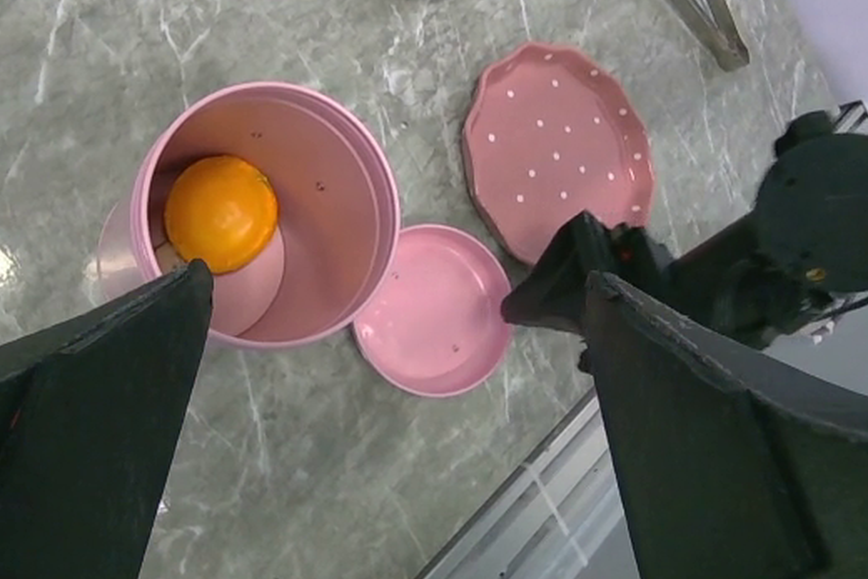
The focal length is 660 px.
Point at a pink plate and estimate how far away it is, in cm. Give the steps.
Position in the image: (433, 334)
Opposite edges: (402, 389), (479, 243)
Size in the image = √((479 - 402)² + (389 - 243)²) = 165 px
Real size ≈ 11.2 cm
Distance from the camera = focal length × real size / size in the image = 660 × 11.2 / 165 = 44.8 cm
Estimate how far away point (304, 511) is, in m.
0.39
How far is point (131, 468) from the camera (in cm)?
11.1
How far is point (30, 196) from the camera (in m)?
0.35
